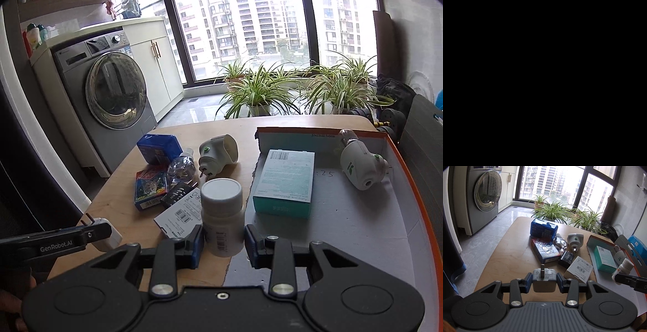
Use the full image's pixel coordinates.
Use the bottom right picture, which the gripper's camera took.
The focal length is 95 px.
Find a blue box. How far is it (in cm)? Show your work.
Pixel: (543, 230)
Opposite edges: (530, 225), (555, 234)
Span in the image = √((555 - 530)² + (234 - 225)²) = 27 px
Physical span ≈ 8.8 cm
Distance = focal length · physical span / span in the image = 95 · 8.8 / 27 = 31.0 cm
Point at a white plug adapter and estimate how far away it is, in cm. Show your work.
Pixel: (544, 281)
Opposite edges: (532, 278), (556, 278)
Span in the image = 556 - 532 = 24 px
Physical span ≈ 3.4 cm
Distance = focal length · physical span / span in the image = 95 · 3.4 / 24 = 13.5 cm
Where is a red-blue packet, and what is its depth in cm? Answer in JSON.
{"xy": [546, 250], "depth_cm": 26.1}
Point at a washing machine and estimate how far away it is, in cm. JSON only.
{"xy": [483, 198], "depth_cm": 70.9}
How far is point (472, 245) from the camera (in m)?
0.705
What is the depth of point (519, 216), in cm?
132.7
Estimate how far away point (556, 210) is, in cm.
109.7
